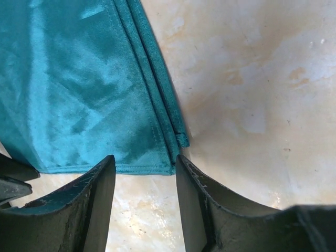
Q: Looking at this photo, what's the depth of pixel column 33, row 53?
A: 0.180 metres
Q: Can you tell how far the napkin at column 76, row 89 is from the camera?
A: 0.177 metres
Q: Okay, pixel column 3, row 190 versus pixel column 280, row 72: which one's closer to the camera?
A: pixel column 280, row 72
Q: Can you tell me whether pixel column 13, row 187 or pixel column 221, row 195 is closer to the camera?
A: pixel column 221, row 195
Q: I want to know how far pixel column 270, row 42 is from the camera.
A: 0.107 metres
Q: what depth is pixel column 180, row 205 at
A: 0.129 metres
